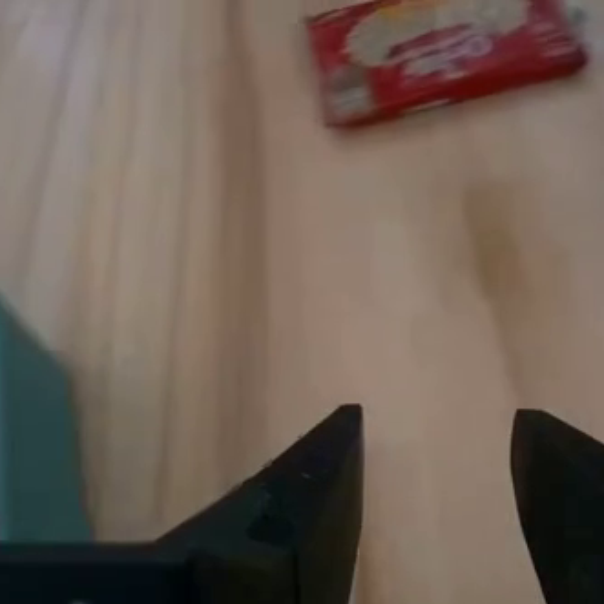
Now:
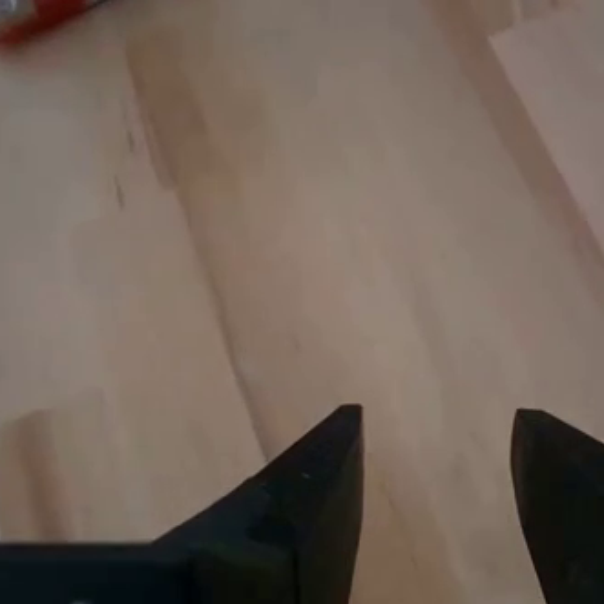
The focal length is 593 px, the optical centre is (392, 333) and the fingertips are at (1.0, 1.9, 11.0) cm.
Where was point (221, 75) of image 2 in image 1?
[534, 218]
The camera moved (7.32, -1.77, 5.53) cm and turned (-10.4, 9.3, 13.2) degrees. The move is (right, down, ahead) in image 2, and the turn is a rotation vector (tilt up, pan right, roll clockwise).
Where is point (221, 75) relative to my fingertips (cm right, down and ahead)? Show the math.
Match in image 1: (534, 218)
Lens distortion: small
Without the rotation = (534, 218) rotated by (10.4, -9.3, -13.2) degrees = (398, 86)
Shift in x = 398 - 221 = 177 px
Pixels from centre = 398 - 392 = 6 px
Depth = (focal length * move right - pixels from centre * move ahead) / shift = (593 * 7.32 - 6 * 5.53) / 177 = (4340.76 - 33.18) / 177 = 4307.58 / 177 = 24.3 cm
Right of the camera = (x - centre x) * depth / focal length = (221 - 392) * 24.3 / 593 = -7.0 cm
Down from the camera = (y - centre y) * depth / focal length = (75 - 333) * 24.3 / 593 = -10.6 cm
Offset = (right, down, depth) - fingertips = (-7.0, -10.6, 24.3) - (1.0, 1.9, 11.0) = (-8.0, -12.5, 13.3) cm
Between the fingers? no
